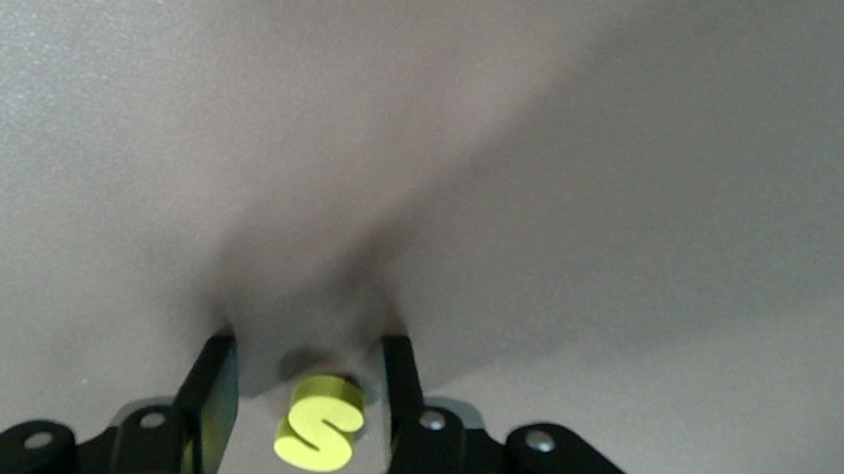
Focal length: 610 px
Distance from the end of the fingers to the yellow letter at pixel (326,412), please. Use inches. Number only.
0.5
